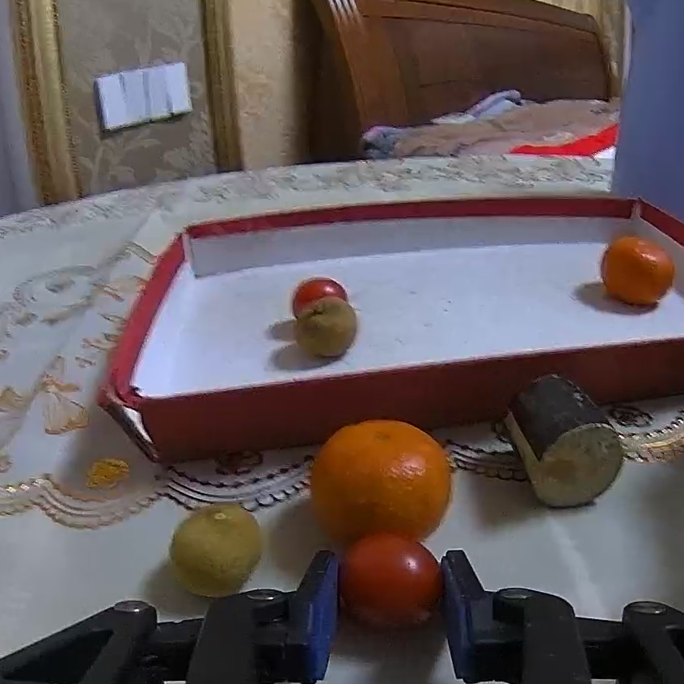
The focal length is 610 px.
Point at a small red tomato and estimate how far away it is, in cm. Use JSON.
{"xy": [391, 577], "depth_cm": 14.2}
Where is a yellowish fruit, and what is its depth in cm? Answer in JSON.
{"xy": [214, 551], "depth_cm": 16.1}
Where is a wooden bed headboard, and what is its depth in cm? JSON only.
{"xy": [451, 53], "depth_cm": 138.0}
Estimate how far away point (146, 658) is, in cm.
8.7
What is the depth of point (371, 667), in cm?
15.2
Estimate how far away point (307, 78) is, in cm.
116.6
